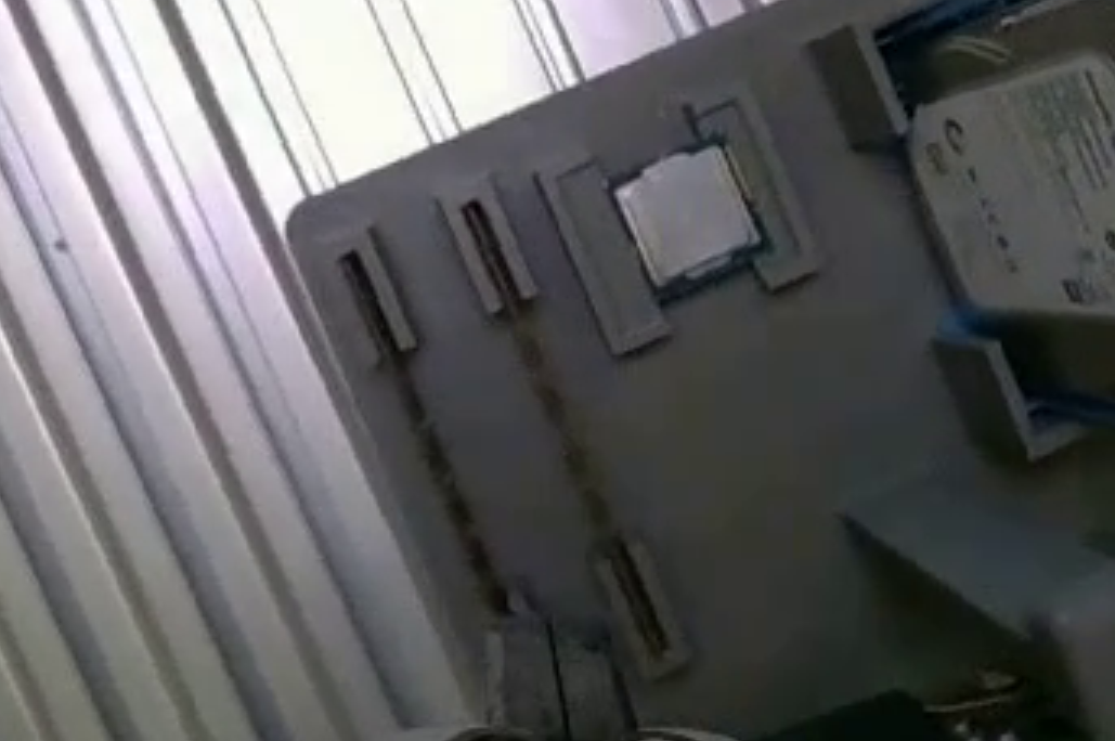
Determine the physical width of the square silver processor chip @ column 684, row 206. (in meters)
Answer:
Approximately 0.033 m.
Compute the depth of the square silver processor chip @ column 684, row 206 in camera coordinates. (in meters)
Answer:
It's about 0.358 m away.
